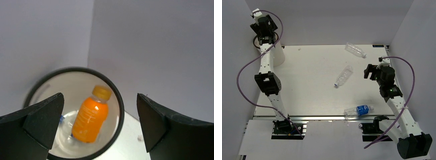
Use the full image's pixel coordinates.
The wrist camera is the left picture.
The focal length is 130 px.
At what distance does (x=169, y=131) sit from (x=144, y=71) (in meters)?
0.283

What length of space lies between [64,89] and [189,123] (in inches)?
10.53

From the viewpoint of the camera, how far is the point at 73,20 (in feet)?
0.894

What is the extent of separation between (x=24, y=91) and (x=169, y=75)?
32.2 cm

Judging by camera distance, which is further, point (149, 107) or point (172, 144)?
point (149, 107)

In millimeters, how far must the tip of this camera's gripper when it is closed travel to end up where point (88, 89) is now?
153

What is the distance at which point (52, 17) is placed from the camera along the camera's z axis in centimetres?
22.3

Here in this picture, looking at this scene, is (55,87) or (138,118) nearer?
(55,87)

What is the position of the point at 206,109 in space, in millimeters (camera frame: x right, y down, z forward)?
(241, 68, 308)

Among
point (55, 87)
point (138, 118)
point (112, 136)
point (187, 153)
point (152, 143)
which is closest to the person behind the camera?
point (187, 153)

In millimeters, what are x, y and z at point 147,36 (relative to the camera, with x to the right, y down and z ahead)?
(89, -94, 274)

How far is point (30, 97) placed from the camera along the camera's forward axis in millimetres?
256

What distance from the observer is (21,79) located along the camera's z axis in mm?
246

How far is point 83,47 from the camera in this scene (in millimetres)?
380

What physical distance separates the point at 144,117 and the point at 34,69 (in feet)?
0.760

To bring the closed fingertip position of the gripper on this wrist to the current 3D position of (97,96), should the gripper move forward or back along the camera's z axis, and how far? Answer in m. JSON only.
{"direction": "forward", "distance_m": 0.140}

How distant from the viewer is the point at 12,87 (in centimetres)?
23.8

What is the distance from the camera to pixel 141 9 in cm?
24.4

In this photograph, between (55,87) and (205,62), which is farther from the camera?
(55,87)

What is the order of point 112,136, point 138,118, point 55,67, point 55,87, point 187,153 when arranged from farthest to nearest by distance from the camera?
point 138,118 → point 55,67 → point 55,87 → point 112,136 → point 187,153

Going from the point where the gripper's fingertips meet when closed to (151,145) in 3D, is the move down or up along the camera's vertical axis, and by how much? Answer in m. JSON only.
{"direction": "down", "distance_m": 0.034}

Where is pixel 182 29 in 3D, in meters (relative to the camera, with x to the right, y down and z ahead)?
(0.137, -0.090, 0.227)

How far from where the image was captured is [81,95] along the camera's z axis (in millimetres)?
304

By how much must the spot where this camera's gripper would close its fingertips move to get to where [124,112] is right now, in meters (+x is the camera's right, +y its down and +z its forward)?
(0.044, 0.046, 0.112)

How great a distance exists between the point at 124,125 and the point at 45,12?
0.432 m

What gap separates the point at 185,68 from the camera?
0.271 m

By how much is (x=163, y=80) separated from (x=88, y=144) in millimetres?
229
